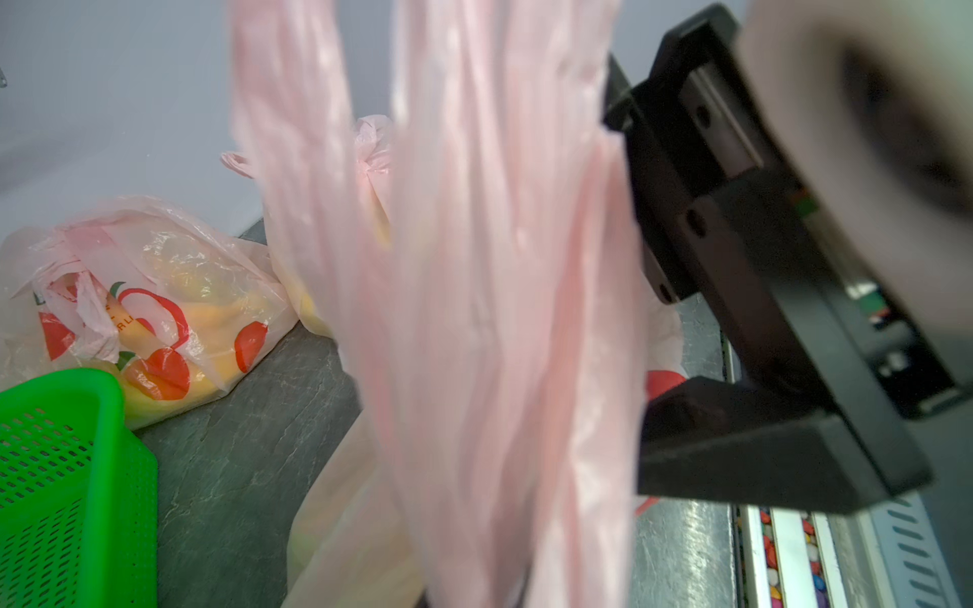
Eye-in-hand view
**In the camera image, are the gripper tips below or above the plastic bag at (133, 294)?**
Below.

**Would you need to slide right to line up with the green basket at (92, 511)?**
No.

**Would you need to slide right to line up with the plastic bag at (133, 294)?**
No.

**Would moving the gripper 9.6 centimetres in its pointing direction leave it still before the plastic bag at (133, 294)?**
Yes.

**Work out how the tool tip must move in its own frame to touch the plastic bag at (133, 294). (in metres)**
0.323 metres left, 0.047 metres down and 0.215 metres forward.

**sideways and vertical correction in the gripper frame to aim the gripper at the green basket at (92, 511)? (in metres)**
0.246 metres left and 0.117 metres down.

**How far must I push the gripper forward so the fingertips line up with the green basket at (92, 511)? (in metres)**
Approx. 0.070 metres.

